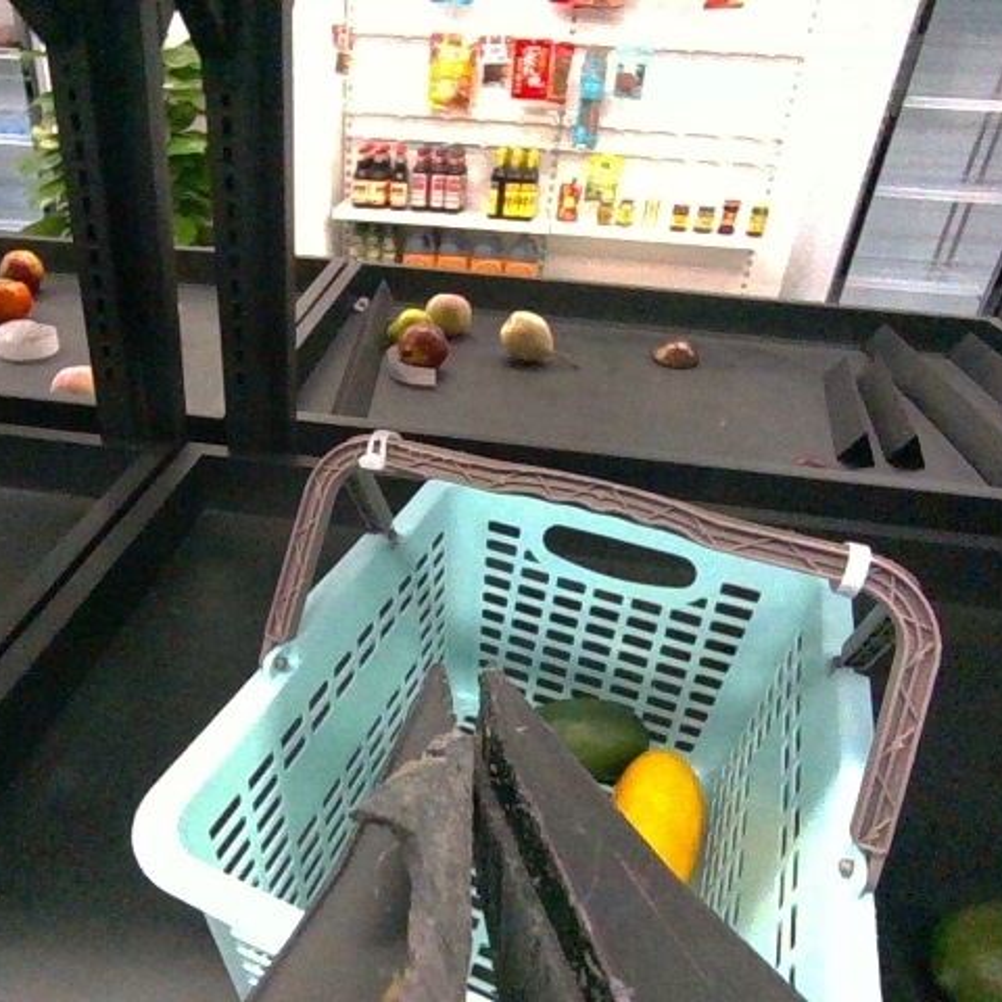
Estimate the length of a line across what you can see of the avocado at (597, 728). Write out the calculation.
Actual span ≈ 5.9 cm
Edges: (570, 700), (630, 761)
Span in the image = sqrt((630 - 570)^2 + (761 - 700)^2) = 86 px
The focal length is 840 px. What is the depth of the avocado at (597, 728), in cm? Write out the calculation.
Depth = focal length * actual span / span in the image = 840 * 5.9 / 86 = 57.6 cm
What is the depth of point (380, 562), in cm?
51.9
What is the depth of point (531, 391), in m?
1.28
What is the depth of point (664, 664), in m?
0.61
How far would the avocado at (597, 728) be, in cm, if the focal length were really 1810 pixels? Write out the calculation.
Depth = focal length * actual span / span in the image = 1810 * 5.9 / 86 = 124.2 cm
